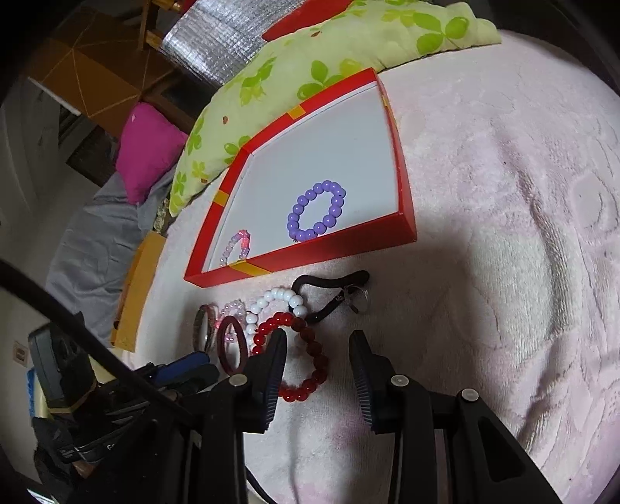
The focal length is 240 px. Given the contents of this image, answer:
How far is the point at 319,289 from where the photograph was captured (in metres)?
0.168

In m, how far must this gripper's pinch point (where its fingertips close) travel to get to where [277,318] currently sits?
0.040

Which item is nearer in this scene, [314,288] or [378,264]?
[378,264]

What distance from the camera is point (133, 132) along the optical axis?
0.628 meters

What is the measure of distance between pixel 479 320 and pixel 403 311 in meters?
0.043

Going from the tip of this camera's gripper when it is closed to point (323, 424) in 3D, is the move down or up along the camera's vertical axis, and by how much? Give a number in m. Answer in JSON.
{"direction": "down", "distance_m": 0.056}

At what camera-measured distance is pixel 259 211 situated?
0.263m

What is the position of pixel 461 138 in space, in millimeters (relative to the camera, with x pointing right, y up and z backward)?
(120, 110, -144)

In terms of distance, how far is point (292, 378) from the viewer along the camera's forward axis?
0.152 metres

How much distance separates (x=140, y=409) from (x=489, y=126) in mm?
343

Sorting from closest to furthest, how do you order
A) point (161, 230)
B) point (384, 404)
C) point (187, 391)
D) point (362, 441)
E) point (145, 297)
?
point (384, 404) < point (362, 441) < point (187, 391) < point (145, 297) < point (161, 230)

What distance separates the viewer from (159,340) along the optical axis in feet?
1.147

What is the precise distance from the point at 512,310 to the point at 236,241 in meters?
0.268

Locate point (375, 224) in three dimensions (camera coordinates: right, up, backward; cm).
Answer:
(3.4, 2.7, -12.8)

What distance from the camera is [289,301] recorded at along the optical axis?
16.7cm

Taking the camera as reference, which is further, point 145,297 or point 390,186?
point 145,297

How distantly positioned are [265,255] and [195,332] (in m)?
0.161

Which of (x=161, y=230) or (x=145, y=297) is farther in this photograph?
(x=161, y=230)

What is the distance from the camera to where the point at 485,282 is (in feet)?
0.333

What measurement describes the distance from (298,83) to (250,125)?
0.415ft

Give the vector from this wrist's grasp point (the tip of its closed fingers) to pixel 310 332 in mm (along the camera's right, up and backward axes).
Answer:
(-3, 0, -14)

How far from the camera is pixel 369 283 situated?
0.481 ft

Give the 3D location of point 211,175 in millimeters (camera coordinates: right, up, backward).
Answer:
(-247, 235, -503)

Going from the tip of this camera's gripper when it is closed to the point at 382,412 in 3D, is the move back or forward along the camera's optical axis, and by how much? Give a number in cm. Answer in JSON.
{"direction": "back", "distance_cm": 6.0}

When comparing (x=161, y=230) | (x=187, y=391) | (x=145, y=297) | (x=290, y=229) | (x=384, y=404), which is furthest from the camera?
(x=161, y=230)

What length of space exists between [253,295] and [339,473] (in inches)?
6.47

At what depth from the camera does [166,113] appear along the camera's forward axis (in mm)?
676
